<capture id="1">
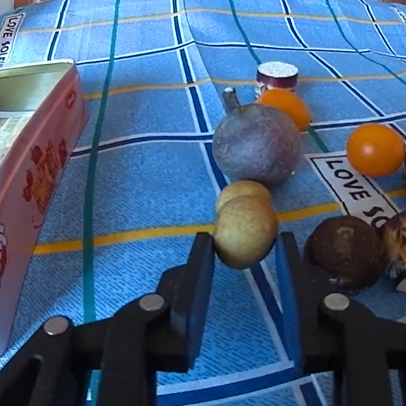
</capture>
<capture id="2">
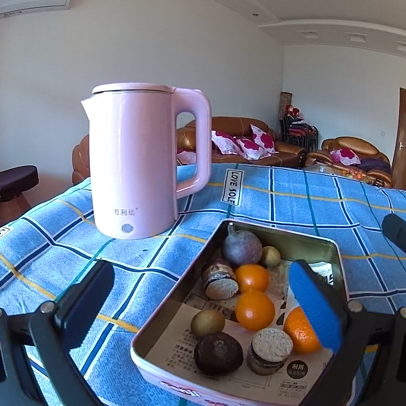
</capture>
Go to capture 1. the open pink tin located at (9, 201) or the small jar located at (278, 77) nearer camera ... the open pink tin
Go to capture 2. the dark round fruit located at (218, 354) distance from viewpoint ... 12.2 centimetres
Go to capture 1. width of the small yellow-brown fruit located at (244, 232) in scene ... 2.5 centimetres
